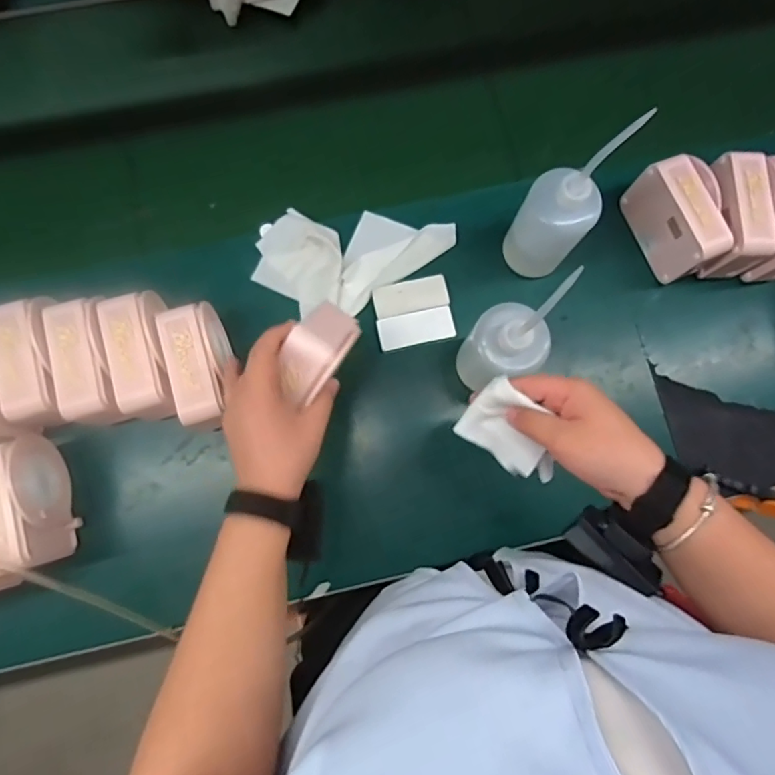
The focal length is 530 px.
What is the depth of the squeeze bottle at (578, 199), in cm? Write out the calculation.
Endpoints: (656, 108), (512, 270)
Real span ≈ 23.5 cm
Span in the image = √((656 − 512)² + (270 − 108)²) = 217 px
Depth = focal length × real span / span in the image = 530 × 23.5 / 217 = 57.4 cm
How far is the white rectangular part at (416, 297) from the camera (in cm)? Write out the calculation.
Endpoints: (373, 304), (447, 288)
Real span ≈ 9.3 cm
Span in the image = √((447 − 373)² + (304 − 288)²) = 76 px
Depth = focal length × real span / span in the image = 530 × 9.3 / 76 = 64.9 cm
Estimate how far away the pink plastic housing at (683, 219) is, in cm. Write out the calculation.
Endpoints: (651, 164), (703, 265)
Real span ≈ 13.7 cm
Span in the image = √((703 − 651)² + (265 − 164)²) = 114 px
Depth = focal length × real span / span in the image = 530 × 13.7 / 114 = 63.7 cm
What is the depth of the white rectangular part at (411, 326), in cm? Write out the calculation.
Endpoints: (378, 336), (453, 320)
Real span ≈ 9.2 cm
Span in the image = √((453 − 378)² + (336 − 320)²) = 77 px
Depth = focal length × real span / span in the image = 530 × 9.2 / 77 = 63.3 cm
